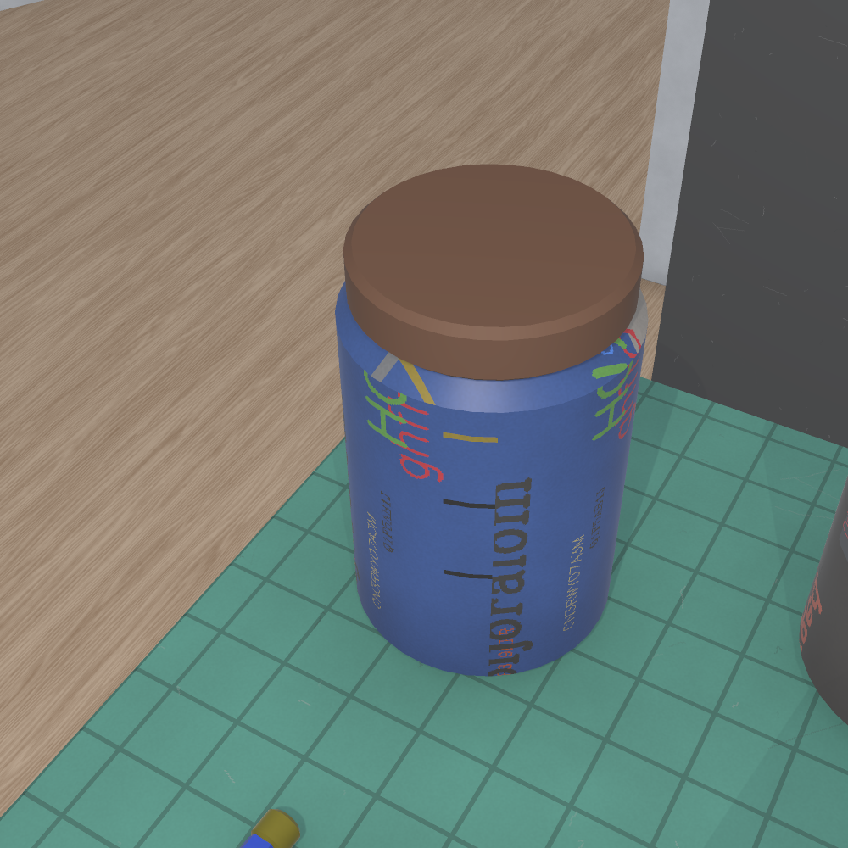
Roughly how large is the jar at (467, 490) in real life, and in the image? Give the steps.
Actual size ≈ 13.7 cm
Edges: (444, 670), (511, 165)
Size in the image = √((511 - 444)² + (670 - 165)²) = 509 px
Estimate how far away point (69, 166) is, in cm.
219.9
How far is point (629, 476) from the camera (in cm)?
39.6
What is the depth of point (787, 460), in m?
0.40
